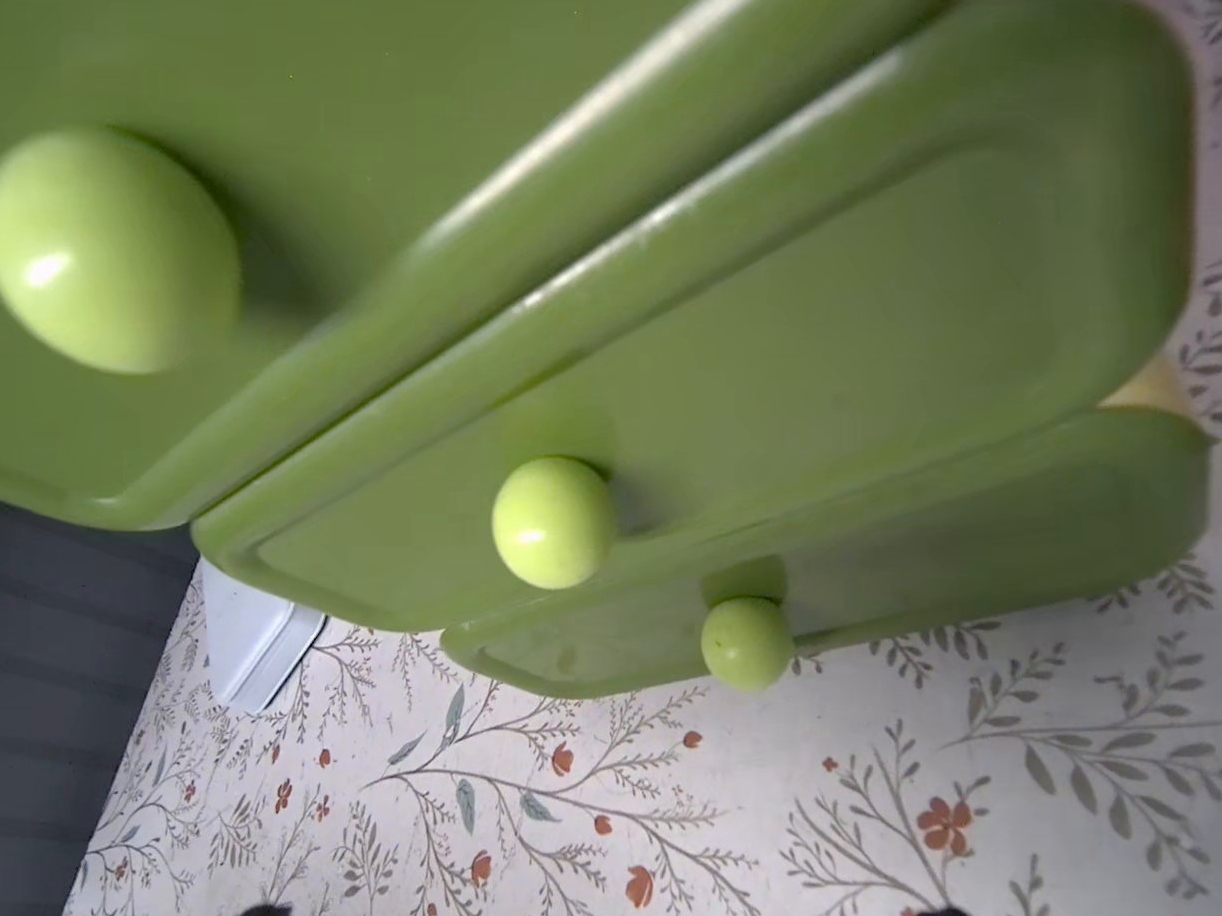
Query: Quick check: width of the pale green knob at pixel (109, 251)? Measure in cm.
Result: 2.4
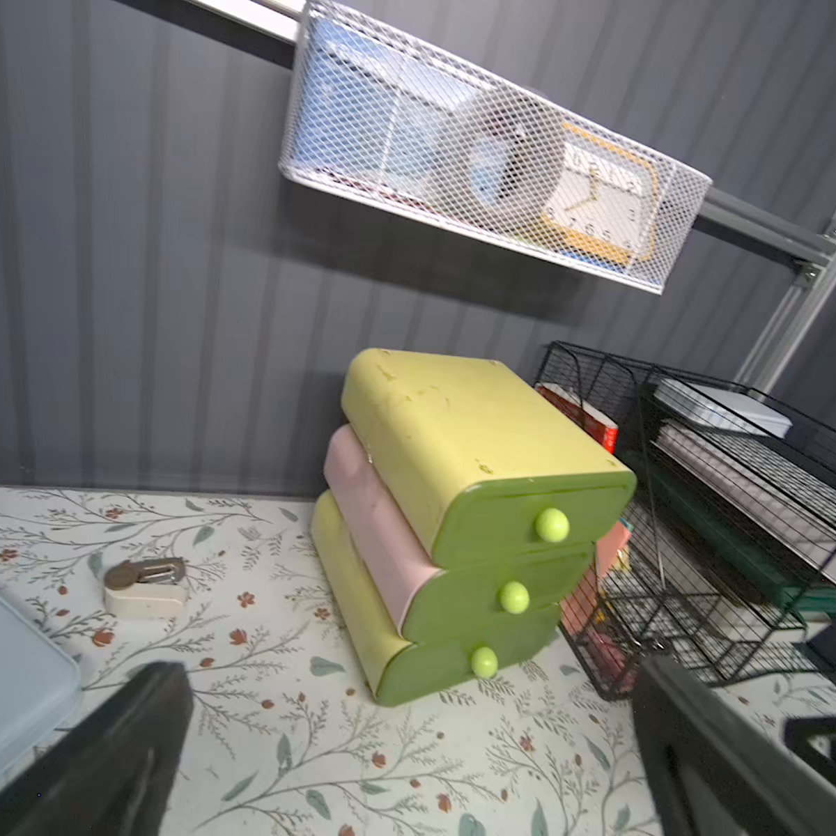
Query: Quick check: width of the drawer at pixel (476, 451)? Measure in cm.
Result: 22.9
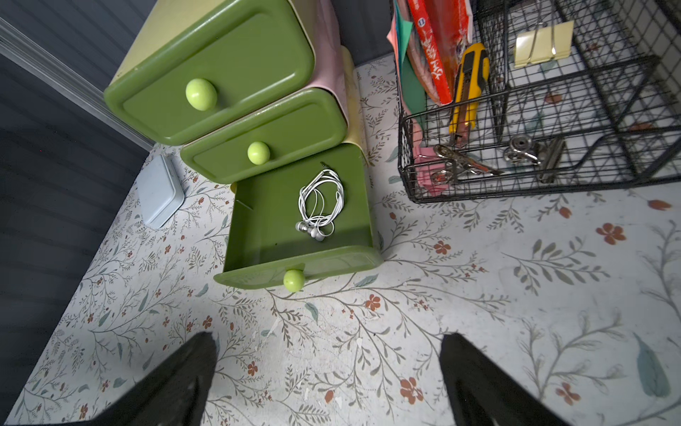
Query: Quick check: width of the knob at pixel (202, 95)? Measure in cm.
Result: 2.3
